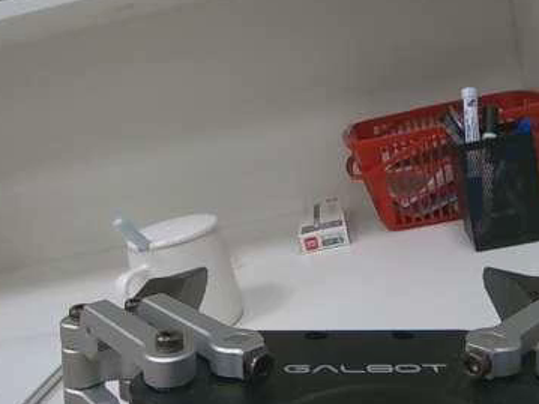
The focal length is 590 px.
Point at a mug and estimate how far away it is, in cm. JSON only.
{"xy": [185, 244], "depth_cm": 50.3}
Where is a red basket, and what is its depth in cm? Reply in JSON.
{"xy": [398, 150], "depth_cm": 65.4}
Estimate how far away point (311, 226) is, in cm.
70.8
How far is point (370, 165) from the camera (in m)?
0.669
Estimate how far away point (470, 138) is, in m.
0.601
